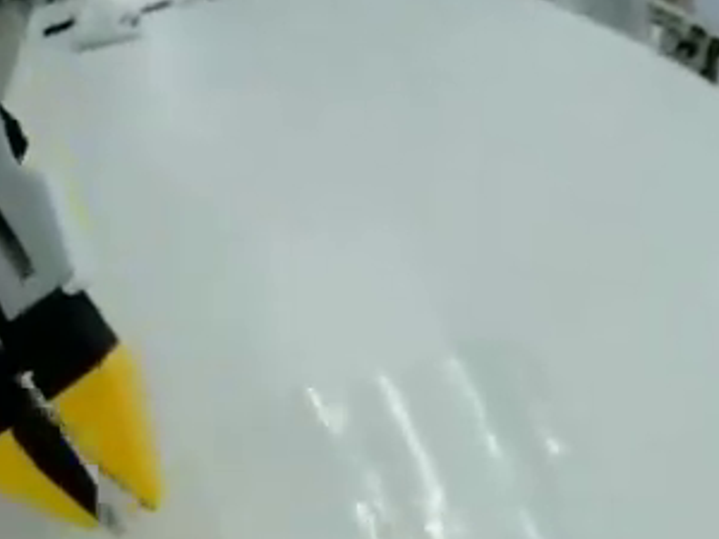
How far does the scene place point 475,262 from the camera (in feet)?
0.83

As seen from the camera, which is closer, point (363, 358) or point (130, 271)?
point (363, 358)

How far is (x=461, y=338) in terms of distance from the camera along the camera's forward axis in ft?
0.73

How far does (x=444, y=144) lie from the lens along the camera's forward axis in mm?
318

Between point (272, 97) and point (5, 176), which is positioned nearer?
point (5, 176)

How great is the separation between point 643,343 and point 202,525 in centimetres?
21.4

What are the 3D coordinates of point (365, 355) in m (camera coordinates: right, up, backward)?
(0.003, -0.037, -0.219)

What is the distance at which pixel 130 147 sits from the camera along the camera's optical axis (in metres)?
0.34

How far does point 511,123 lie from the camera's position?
1.096 feet

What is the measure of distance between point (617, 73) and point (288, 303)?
36.9 centimetres

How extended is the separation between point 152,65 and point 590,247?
414mm

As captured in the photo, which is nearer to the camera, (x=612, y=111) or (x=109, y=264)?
(x=109, y=264)

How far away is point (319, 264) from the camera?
10.02 inches

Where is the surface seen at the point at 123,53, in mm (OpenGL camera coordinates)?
(-241, 243, -474)

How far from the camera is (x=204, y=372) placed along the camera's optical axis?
21.4 cm

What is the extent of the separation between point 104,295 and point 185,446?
10.5 centimetres

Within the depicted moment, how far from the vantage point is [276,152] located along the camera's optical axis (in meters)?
0.32

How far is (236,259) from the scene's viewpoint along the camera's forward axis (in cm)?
25.9

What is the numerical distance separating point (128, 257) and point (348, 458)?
168mm

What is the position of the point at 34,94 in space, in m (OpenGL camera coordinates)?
(-0.334, 0.199, -0.439)

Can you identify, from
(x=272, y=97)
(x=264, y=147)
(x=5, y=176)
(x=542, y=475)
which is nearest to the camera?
(x=5, y=176)

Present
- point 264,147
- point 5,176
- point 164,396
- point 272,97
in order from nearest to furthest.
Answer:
point 5,176
point 164,396
point 264,147
point 272,97

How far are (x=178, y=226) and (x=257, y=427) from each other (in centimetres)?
13.7
